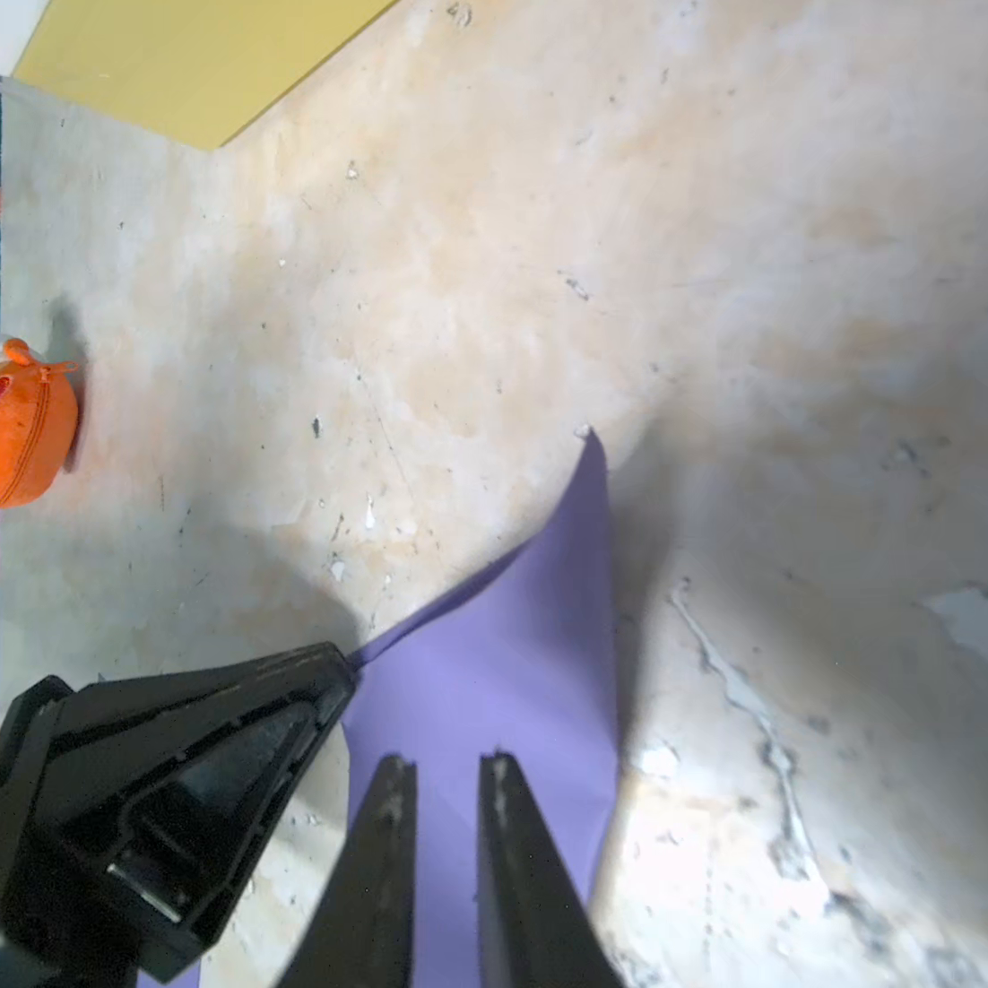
Along the horizontal axis, is the purple paper at x=493, y=671 left of the end effector? Answer: no
In the direction the gripper is pointing, would moving 2 cm leave the fingertips short of the purple paper at x=493, y=671? Answer: yes
